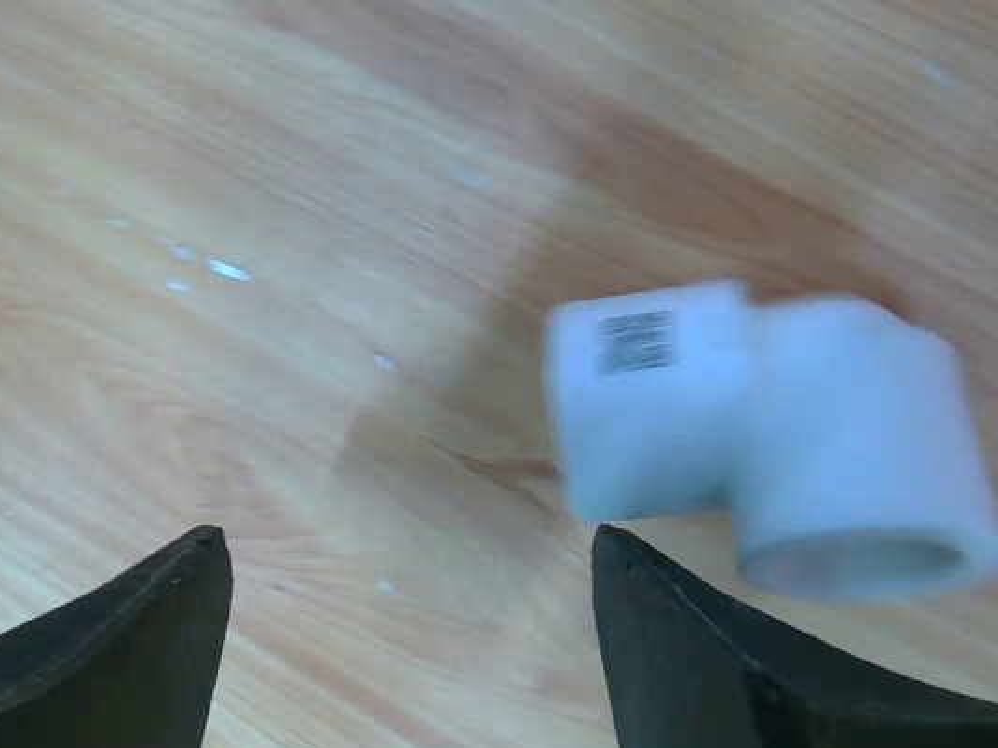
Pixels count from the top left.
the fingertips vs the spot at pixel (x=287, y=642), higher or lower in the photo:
higher
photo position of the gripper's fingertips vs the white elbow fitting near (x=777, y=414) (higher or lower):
lower
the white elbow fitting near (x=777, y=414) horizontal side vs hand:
right
